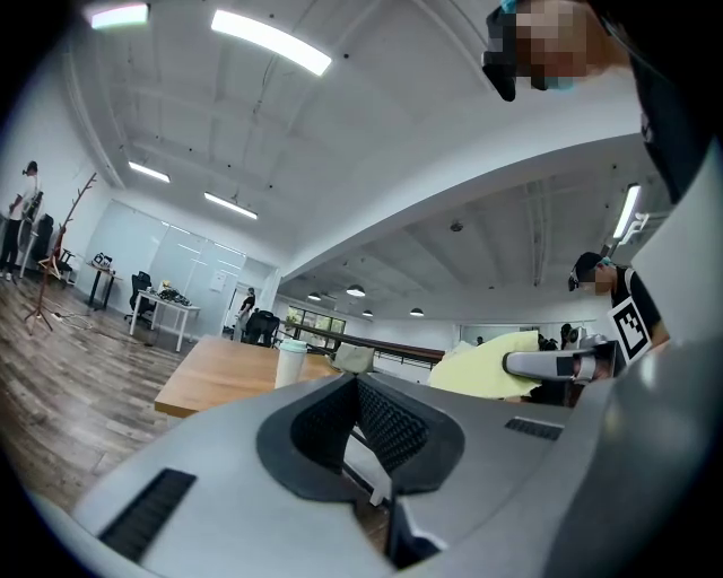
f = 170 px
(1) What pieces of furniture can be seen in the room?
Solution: Wooden table, white desk, dark desk, office chairs, coat stand
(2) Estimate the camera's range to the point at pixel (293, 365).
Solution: 48cm
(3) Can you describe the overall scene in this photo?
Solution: This is a wide fisheye view of a bright, white-walled room with a wooden floor, seen past a grey gripper with black textured jaws. A wooden table is just ahead, with other desks and chairs farther back. Several people are around the room, and long lights hang from the ceiling.
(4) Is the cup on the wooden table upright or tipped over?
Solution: Upright
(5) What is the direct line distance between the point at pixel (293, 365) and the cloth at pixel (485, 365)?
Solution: 50cm
